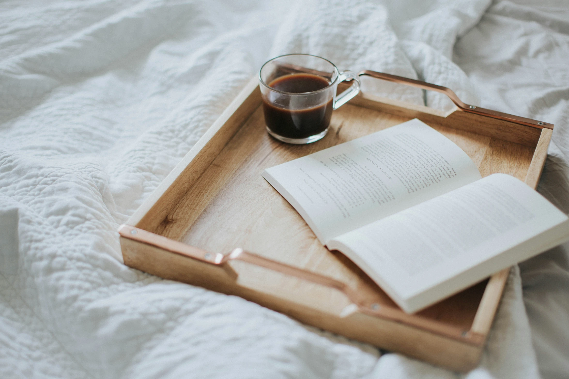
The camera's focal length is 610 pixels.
**Question:** How distant is the rose gold metal bracket seen at column 303, row 275 from the glass mug handle seen at column 348, row 91?
A. 46.2 centimetres
B. 77.6 centimetres
C. 16.4 centimetres
D. 27.5 centimetres
**Answer:** D

**Question:** Does the glass mug fit in 20 centimetres of space side to side?
A. Yes
B. No
**Answer:** A

**Question:** To grasp the glass mug handle seen at column 348, row 91, what opening width is needed (centimeters)?
**Answer:** 2.5 centimetres.

**Question:** How long is the rose gold metal bracket seen at column 303, row 275, measured along its longest visible side?
A. 65.2 centimetres
B. 30.5 centimetres
C. 139.4 centimetres
**Answer:** B

**Question:** Which has the larger distance to the camera, the book page seen at column 372, row 176 or the rose gold metal bracket seen at column 303, row 275?
A. the book page
B. the rose gold metal bracket
**Answer:** A

